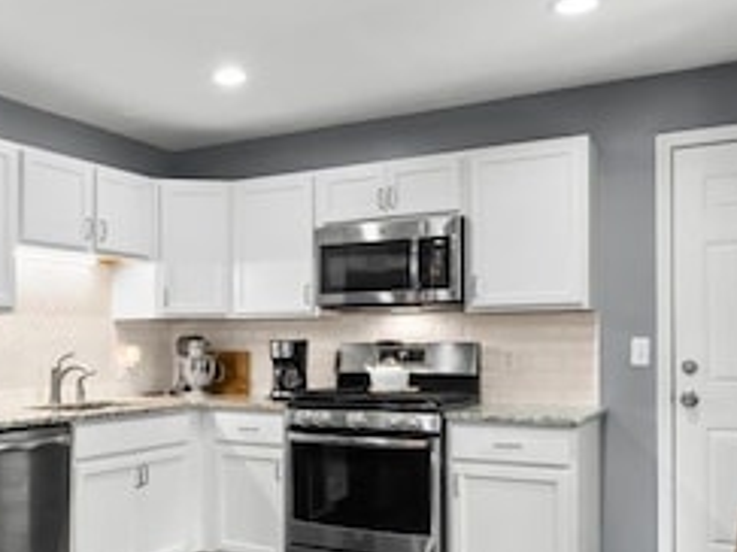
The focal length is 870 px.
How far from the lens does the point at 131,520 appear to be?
4.03m

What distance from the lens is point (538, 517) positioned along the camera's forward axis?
3922mm

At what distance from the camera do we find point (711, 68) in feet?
14.6

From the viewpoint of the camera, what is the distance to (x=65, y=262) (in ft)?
15.3

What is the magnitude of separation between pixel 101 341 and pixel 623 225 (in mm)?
2842

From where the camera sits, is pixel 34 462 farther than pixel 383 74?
No

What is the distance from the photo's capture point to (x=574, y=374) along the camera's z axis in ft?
14.9

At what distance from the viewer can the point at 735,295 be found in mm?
4330

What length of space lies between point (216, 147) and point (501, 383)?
7.54 ft

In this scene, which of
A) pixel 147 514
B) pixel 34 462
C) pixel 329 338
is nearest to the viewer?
pixel 34 462

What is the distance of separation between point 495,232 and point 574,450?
1.13 meters

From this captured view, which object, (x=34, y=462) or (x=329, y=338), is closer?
(x=34, y=462)

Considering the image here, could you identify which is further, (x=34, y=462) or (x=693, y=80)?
(x=693, y=80)

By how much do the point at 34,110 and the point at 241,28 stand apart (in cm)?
155

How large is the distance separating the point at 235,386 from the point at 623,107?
8.41 feet

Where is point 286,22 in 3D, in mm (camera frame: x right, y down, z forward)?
(-348, -986, 3530)

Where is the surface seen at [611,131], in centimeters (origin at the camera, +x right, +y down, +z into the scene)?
(111, -67, 457)

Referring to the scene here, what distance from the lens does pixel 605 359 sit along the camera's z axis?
4490 mm

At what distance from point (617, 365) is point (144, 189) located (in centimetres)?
263

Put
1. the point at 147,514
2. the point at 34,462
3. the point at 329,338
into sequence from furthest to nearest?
the point at 329,338
the point at 147,514
the point at 34,462

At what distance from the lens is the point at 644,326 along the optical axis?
174 inches

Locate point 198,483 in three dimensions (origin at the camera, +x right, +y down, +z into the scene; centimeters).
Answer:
(-92, 113, 455)

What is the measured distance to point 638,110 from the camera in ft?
14.9
